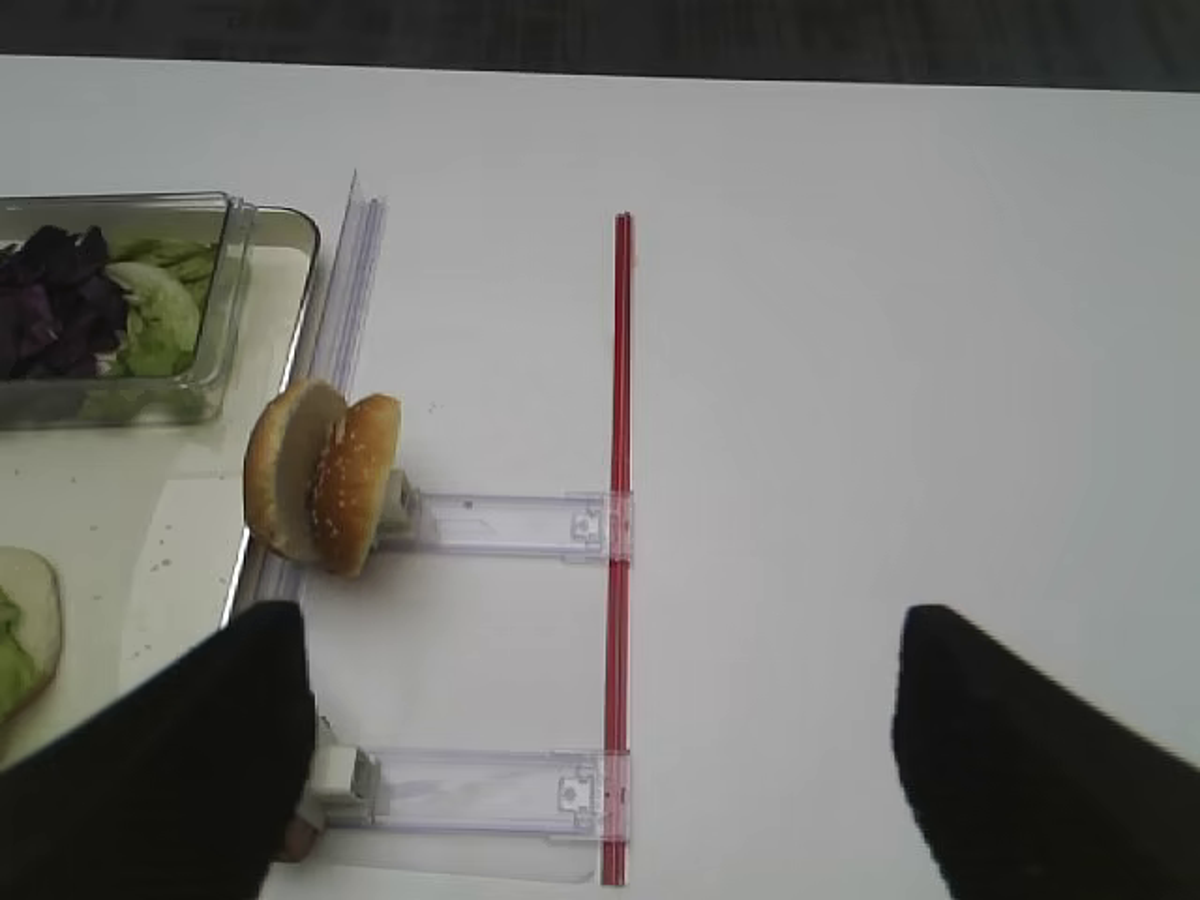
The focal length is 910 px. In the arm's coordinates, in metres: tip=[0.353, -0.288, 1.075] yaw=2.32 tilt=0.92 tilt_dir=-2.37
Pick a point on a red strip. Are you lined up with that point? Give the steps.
Red strip: at (619, 567)
Spot straight below the gripper: (620, 887)
Offset right in the image ≈ 0.001 m
Offset up in the image ≈ 0.147 m
Image right, in the arm's axes = (cos(yaw), sin(yaw)) = (cos(2.32), sin(2.32)) = (-0.681, 0.732)
Image up, in the arm's axes = (-sin(yaw), cos(yaw)) = (-0.732, -0.681)
Move = offset right × image right + offset up × image up = 0.001 × (-0.681, 0.732) + 0.147 × (-0.732, -0.681) = (-0.108, -0.099) m
New position = tip + move = (0.353, -0.288) + (-0.108, -0.099) = (0.245, -0.387) m
Distance to move = √((-0.108)² + (-0.099)²) = 0.147 m
Lined up (within 0.02 m)? 0.147 ≥ 0.02, so no
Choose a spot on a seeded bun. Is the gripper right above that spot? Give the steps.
Seeded bun: at (360, 449)
Spot straight below the gripper: (620, 887)
Offset right in the image ≈ -0.114 m
Offset up in the image ≈ 0.169 m
Image right, in the arm's axes = (cos(yaw), sin(yaw)) = (cos(2.32), sin(2.32)) = (-0.681, 0.732)
Image up, in the arm's axes = (-sin(yaw), cos(yaw)) = (-0.732, -0.681)
Move = offset right × image right + offset up × image up = -0.114 × (-0.681, 0.732) + 0.169 × (-0.732, -0.681) = (-0.046, -0.199) m
New position = tip + move = (0.353, -0.288) + (-0.046, -0.199) = (0.307, -0.487) m
Distance to move = √((-0.046)² + (-0.199)²) = 0.204 m
Lined up (within 0.02 m)? 0.204 ≥ 0.02, so no
